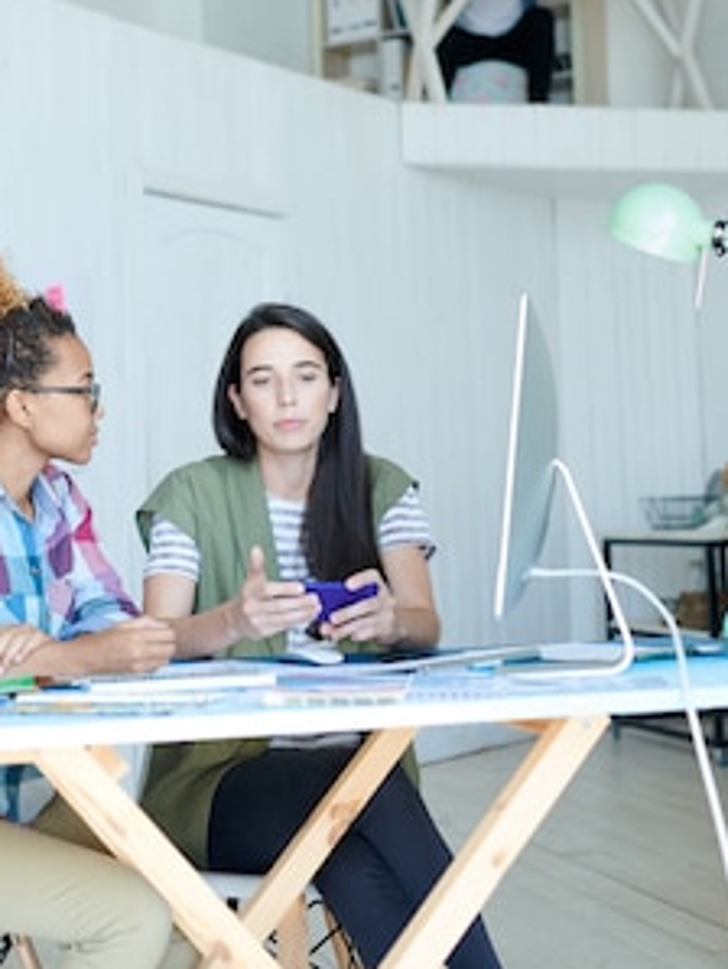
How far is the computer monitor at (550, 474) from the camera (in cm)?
178.9
